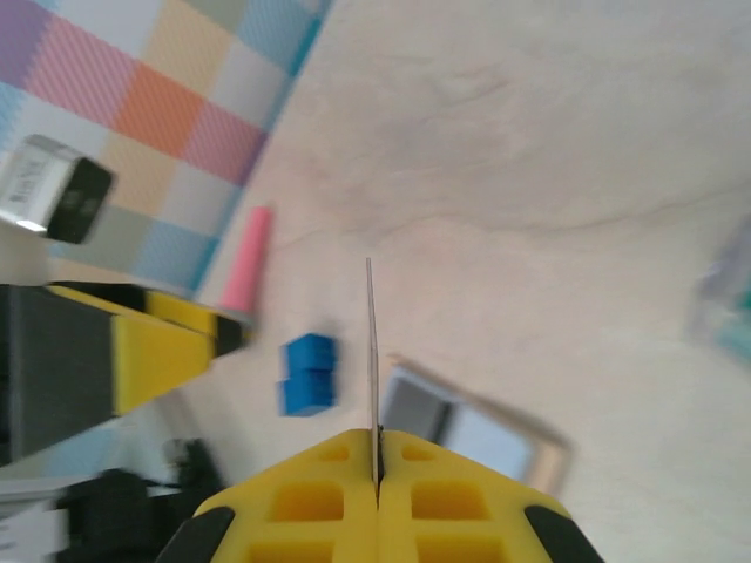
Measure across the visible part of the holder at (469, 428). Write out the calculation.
Real size ≈ 14.0 cm
Edge pixels: (384, 391), (567, 461)
Size in the image = sqrt((567 - 384)^2 + (461 - 391)^2) = 196 px
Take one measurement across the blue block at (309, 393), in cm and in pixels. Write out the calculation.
Real size ≈ 5.0 cm
Edge pixels: (279, 393), (335, 393)
Size in the image = 335 - 279 = 56 px
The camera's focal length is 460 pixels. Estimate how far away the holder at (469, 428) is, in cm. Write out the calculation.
Distance = focal length * real size / size in the image = 460 * 14.0 / 196 = 32.9 cm
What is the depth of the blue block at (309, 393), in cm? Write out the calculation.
Distance = focal length * real size / size in the image = 460 * 5.0 / 56 = 41.1 cm
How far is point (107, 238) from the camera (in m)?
0.603
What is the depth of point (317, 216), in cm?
50.1
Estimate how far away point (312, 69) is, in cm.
58.2
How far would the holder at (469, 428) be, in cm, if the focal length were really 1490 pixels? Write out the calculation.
Distance = focal length * real size / size in the image = 1490 * 14.0 / 196 = 106.4 cm
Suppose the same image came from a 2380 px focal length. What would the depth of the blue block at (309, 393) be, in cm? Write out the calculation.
Distance = focal length * real size / size in the image = 2380 * 5.0 / 56 = 212.5 cm
